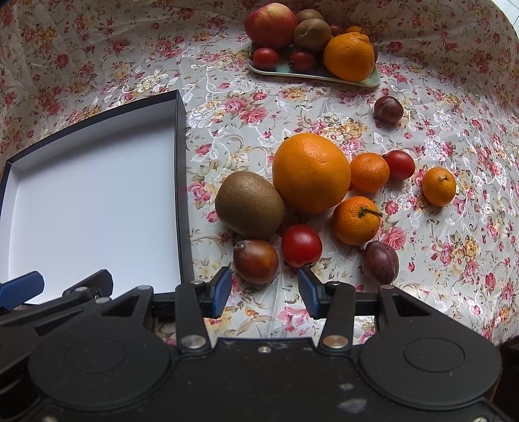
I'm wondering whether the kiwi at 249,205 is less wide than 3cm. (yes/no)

No

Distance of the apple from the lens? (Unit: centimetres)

~24.5cm

